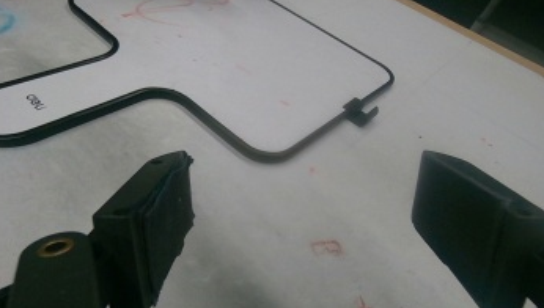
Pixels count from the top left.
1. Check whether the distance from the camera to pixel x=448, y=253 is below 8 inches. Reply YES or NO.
YES
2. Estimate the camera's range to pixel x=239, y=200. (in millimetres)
157 millimetres
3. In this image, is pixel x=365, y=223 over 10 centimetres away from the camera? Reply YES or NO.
YES
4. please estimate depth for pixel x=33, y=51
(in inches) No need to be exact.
8 inches
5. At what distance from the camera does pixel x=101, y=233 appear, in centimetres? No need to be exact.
7 centimetres
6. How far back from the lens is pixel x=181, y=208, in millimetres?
92 millimetres
